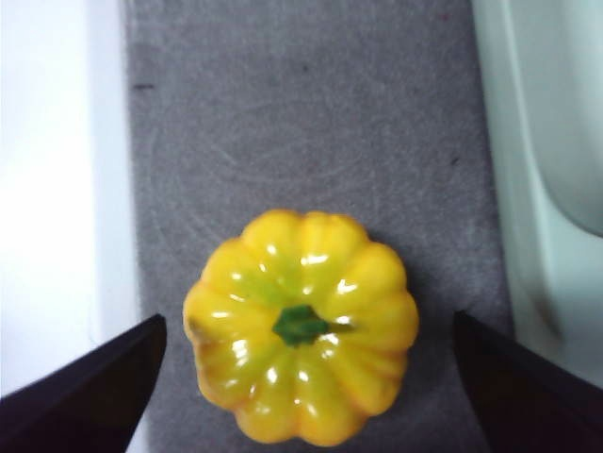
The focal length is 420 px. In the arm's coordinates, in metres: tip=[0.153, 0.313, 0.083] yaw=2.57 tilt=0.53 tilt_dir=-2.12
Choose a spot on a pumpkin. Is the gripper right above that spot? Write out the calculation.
Pumpkin: at (301, 326)
Spot straight below the gripper: (312, 325)
Error right in the picture ≈ -0.004 m
Error up in the picture ≈ 0.000 m
Picture right, in the arm's axes = (cos(yaw), sin(yaw)) = (cos(2.57), sin(2.57)) = (-0.841, 0.541)
Picture up, in the arm's axes = (-sin(yaw), cos(yaw)) = (-0.541, -0.841)
Move = error right × picture right + error up × picture up = -0.004 × (-0.841, 0.541) + 0.000 × (-0.541, -0.841) = (0.003, -0.002) m
Target = tip + move = (0.153, 0.313) + (0.003, -0.002) = (0.156, 0.311) m
Distance to move = √(0.003² + (-0.002)²) = 0.004 m
Lined up (within 0.02 m)? 0.004 < 0.02, so yes
